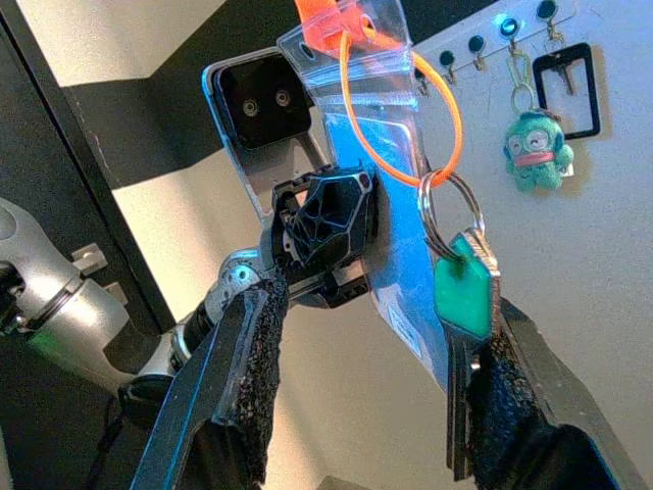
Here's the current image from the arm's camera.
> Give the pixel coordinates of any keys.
(464, 307)
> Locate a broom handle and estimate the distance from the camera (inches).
not in the image
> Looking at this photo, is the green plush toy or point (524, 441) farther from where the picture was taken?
the green plush toy
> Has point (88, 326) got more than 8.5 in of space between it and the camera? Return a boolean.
true
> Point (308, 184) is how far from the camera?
7.2 in
